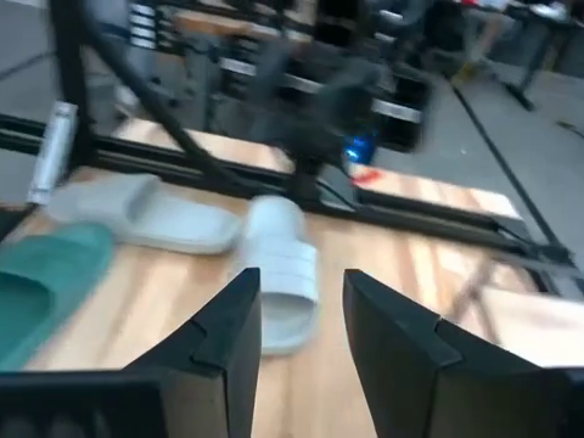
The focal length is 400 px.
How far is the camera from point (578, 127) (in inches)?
143.30

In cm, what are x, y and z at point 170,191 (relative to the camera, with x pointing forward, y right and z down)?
(60.8, -18.8, -4.3)

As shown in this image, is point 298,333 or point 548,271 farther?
point 548,271

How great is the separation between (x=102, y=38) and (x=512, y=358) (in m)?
0.584

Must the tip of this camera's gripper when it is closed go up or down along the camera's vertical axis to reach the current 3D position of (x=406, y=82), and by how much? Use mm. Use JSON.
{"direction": "up", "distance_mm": 128}

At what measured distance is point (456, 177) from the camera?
2.599 meters

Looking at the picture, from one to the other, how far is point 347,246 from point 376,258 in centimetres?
4.5

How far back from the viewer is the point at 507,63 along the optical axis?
4.114 meters

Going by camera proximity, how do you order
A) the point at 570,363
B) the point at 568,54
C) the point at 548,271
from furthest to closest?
1. the point at 568,54
2. the point at 548,271
3. the point at 570,363

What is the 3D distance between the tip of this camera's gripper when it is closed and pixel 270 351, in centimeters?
33.1

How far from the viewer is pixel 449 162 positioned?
8.971 ft

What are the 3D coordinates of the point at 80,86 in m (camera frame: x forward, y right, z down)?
(0.542, -0.298, -0.187)

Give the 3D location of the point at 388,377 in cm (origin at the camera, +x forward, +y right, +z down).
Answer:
(7.9, 1.9, 3.1)

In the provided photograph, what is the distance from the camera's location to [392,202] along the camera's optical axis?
0.671 metres

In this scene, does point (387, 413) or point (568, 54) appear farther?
point (568, 54)

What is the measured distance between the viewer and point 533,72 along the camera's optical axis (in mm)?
4055

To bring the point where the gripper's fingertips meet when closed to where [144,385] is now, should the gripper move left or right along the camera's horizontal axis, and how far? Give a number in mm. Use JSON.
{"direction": "left", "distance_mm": 18}

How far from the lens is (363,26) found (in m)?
0.329

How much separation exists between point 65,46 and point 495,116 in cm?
376.9

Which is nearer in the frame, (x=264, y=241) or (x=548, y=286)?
(x=264, y=241)

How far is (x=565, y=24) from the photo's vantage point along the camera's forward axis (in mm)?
3702

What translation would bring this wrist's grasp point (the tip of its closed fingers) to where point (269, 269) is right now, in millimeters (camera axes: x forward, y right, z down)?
(339, -31, 39)

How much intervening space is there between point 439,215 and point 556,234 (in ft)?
6.607

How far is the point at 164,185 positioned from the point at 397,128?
1.337ft

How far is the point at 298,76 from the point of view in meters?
0.327

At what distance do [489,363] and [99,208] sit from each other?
0.505m

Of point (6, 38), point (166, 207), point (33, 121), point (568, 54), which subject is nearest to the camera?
point (166, 207)
